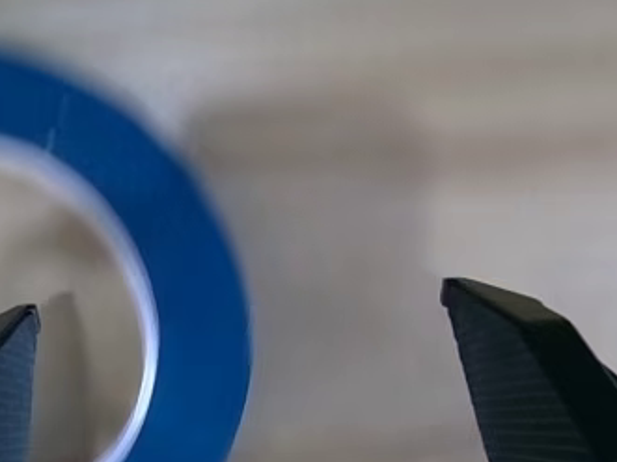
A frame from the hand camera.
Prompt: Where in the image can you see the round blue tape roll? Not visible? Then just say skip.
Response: (x=196, y=297)

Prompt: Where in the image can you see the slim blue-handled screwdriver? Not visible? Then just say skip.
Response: skip

